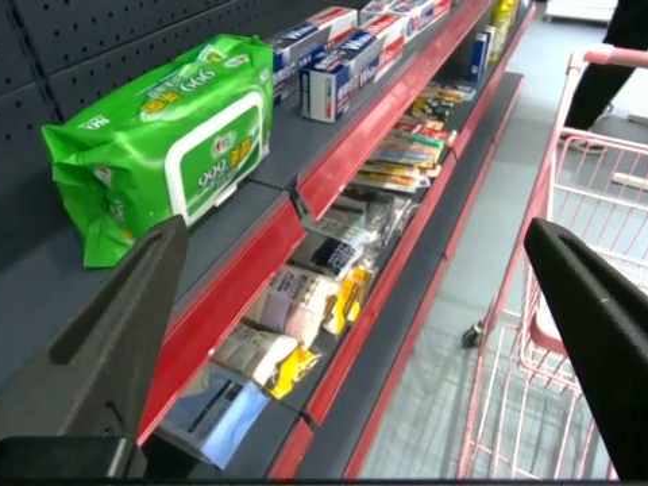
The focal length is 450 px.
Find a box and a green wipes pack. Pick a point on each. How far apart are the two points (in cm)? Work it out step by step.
Box: pixel (211, 417), depth ≈ 64.3 cm
Green wipes pack: pixel (157, 150), depth ≈ 29.5 cm
Difference in the image plane ≈ 30.9 cm
Depth difference = 64.3 - 29.5 = 34.8 cm
Straight-line distance = sqrt(difference in the image plane^2 + depth difference^2) = sqrt(30.9^2 + 34.8^2) = 46.5 cm
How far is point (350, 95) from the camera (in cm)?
51.2
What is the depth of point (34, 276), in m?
0.345
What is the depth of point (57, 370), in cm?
7.9
